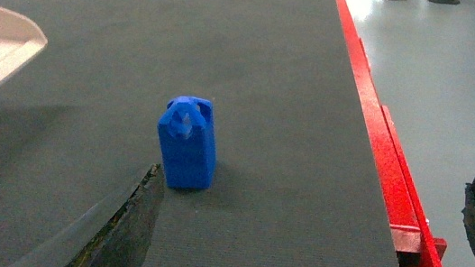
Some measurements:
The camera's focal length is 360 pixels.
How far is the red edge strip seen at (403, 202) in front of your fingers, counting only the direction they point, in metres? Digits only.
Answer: 0.187
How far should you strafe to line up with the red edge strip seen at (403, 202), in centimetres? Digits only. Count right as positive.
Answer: +12.2
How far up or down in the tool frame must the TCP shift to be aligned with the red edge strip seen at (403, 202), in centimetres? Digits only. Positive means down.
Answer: +22.3
